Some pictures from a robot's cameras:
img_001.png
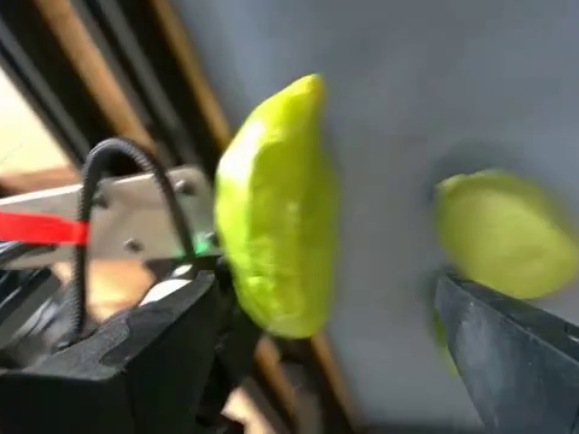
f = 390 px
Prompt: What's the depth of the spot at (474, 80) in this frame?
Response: The depth is 14 cm.

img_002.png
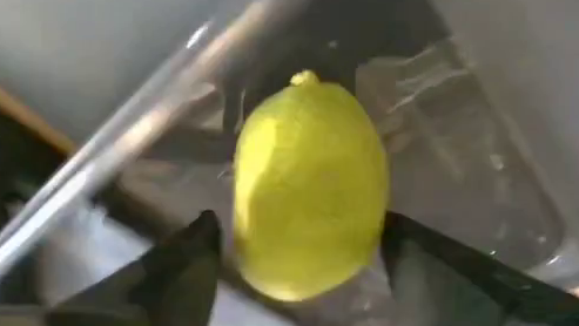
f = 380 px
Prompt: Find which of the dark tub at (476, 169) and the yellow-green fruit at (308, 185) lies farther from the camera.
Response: The dark tub is further away.

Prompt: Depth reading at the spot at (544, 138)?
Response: That's 15 cm.

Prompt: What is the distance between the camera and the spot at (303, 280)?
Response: About 9 cm.

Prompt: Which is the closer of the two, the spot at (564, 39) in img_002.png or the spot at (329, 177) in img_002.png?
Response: The spot at (329, 177) in img_002.png, by the look of it.

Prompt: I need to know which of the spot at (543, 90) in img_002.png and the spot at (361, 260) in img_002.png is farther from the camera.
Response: The spot at (543, 90) in img_002.png is more distant.

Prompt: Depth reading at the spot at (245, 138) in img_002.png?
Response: The spot at (245, 138) in img_002.png sits about 10 cm away.

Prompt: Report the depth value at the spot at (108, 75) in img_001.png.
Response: Maybe 18 cm.

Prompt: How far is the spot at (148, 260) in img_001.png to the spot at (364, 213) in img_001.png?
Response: About 13 cm.

